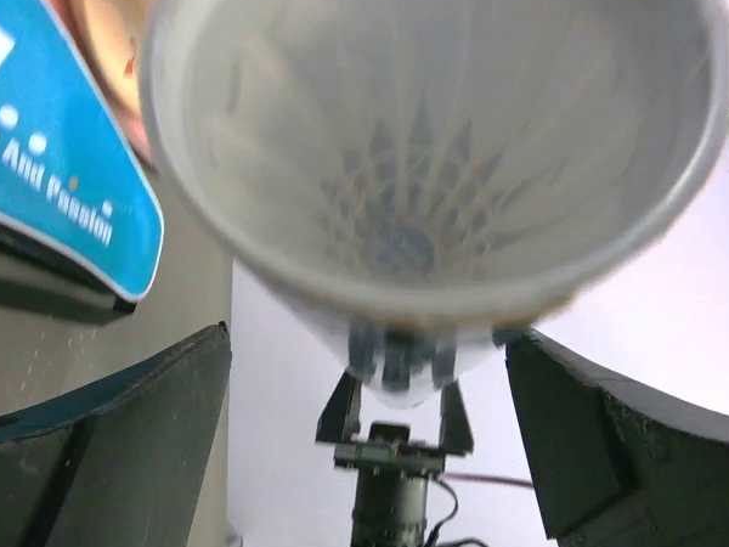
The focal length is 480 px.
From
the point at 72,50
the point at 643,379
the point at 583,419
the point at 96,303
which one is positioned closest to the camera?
the point at 583,419

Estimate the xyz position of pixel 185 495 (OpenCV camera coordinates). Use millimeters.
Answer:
(-44, 54, 114)

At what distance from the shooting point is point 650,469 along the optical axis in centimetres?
7.2

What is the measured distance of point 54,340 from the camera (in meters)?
0.362

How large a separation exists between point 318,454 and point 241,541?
0.189 m

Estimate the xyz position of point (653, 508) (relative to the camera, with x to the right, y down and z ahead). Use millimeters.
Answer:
(44, 36, 72)

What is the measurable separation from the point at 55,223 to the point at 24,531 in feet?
1.067

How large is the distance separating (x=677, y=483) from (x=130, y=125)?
48.5 cm

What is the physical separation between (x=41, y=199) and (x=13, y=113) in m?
0.056

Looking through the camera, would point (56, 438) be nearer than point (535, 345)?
Yes

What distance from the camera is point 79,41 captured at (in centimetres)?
35.1

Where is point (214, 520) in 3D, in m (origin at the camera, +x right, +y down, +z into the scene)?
(-0.213, 0.351, 0.667)

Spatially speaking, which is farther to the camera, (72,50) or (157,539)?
(72,50)

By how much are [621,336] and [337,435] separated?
575 millimetres

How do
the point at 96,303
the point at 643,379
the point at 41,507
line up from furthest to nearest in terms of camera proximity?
the point at 643,379
the point at 96,303
the point at 41,507

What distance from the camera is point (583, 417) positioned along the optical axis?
0.309 feet

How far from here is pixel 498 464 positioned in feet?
2.415

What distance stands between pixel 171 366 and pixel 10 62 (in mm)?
300

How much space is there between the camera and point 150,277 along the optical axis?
1.500 feet

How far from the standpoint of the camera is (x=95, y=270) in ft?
1.234

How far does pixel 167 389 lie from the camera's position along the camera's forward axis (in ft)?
0.341

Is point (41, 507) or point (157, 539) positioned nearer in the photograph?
point (41, 507)

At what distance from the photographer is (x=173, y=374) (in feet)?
0.351
